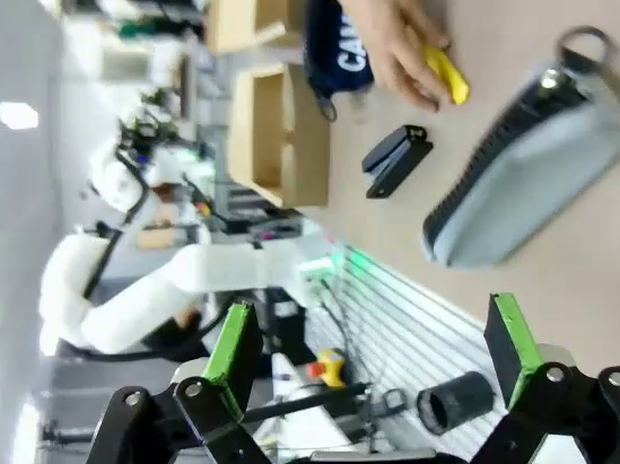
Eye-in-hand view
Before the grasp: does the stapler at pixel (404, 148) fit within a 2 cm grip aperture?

no

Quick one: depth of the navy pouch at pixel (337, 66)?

Looking through the camera, the navy pouch at pixel (337, 66) is about 55.0 cm away.

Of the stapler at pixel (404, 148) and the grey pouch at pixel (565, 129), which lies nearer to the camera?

Of the stapler at pixel (404, 148) and the grey pouch at pixel (565, 129), the camera is closer to the grey pouch.

